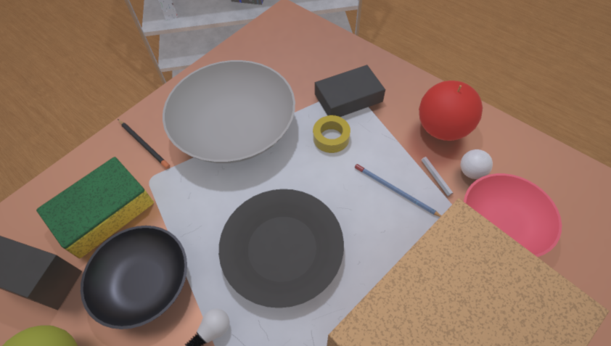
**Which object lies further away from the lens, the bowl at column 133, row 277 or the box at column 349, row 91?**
box

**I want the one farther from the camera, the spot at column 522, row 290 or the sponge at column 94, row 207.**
sponge at column 94, row 207

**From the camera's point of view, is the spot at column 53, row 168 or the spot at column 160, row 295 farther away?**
spot at column 53, row 168

